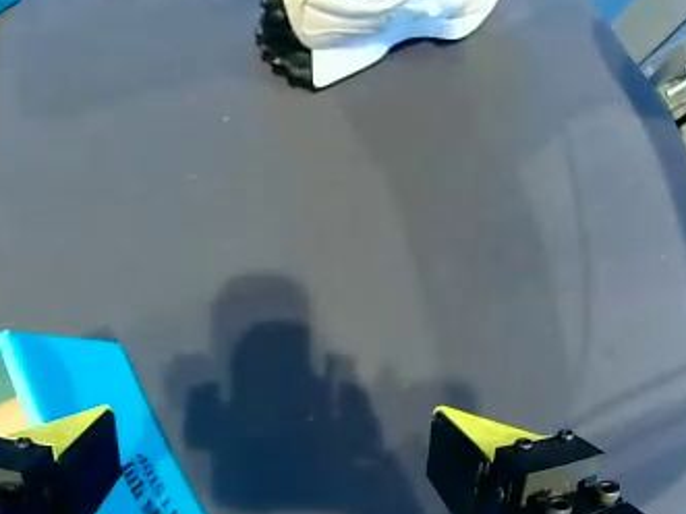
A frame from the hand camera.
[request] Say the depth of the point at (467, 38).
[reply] About 38.6 cm.
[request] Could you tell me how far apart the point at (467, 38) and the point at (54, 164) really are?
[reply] Roughly 40.1 cm in a straight line.
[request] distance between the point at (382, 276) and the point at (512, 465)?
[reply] Close to 24.9 cm.
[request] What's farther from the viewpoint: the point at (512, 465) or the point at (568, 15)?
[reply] The point at (568, 15) is deeper.
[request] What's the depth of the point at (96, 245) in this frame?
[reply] Somewhere near 29.5 cm.
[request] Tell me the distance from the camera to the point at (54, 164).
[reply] 30.3 cm from the camera.
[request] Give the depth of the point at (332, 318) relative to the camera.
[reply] Roughly 31.2 cm.
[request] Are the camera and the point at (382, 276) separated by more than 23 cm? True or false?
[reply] true
